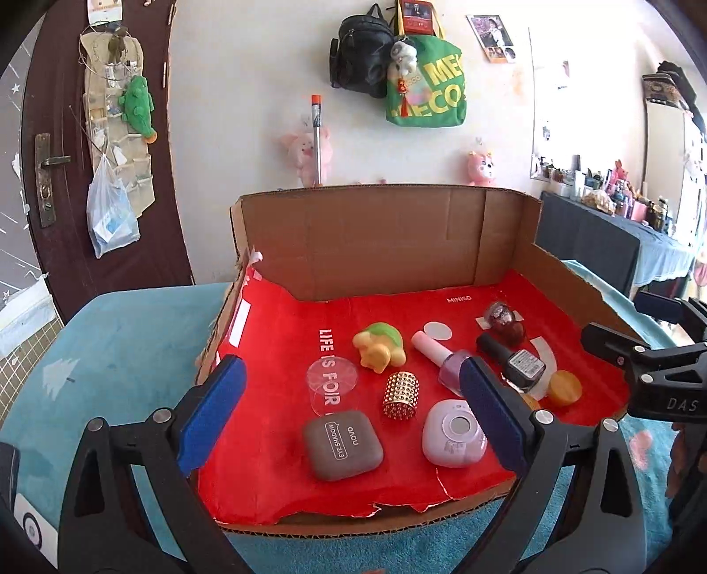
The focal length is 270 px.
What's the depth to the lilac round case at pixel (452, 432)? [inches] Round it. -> 6in
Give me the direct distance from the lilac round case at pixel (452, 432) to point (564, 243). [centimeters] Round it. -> 130cm
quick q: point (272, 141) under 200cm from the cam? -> Yes
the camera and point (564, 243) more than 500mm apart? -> Yes
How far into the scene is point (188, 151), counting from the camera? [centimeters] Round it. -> 97cm
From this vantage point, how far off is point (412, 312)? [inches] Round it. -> 12in
